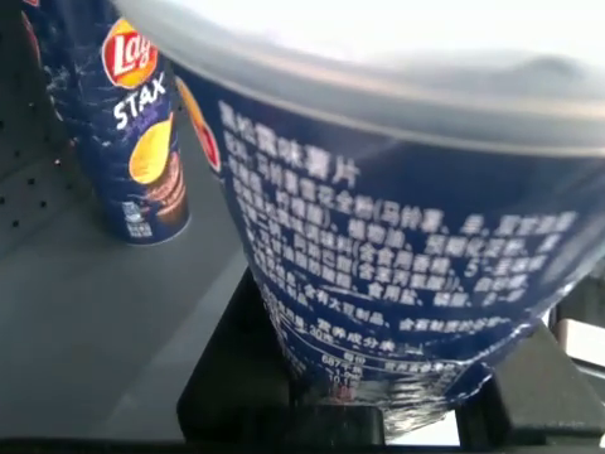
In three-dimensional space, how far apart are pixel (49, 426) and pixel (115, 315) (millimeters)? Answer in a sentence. In the real scene, pixel (49, 426) and pixel (115, 315) are separated by 77 millimeters, point to point.
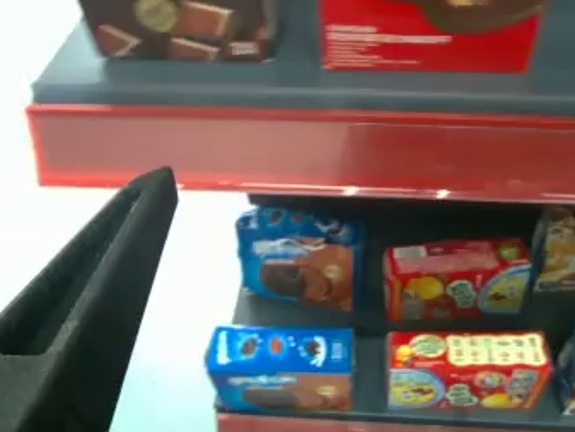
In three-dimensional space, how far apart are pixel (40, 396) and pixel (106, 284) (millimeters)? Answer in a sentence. In the real scene, pixel (40, 396) and pixel (106, 284) are separated by 23 millimeters, point to point.
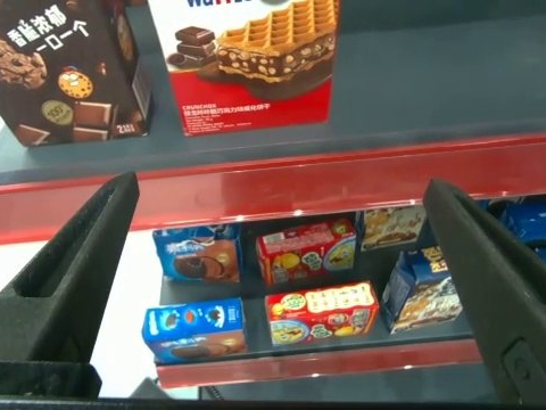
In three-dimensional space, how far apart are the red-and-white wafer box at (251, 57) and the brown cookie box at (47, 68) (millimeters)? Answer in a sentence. In the real scene, the red-and-white wafer box at (251, 57) and the brown cookie box at (47, 68) are separated by 104 millimeters, point to point.
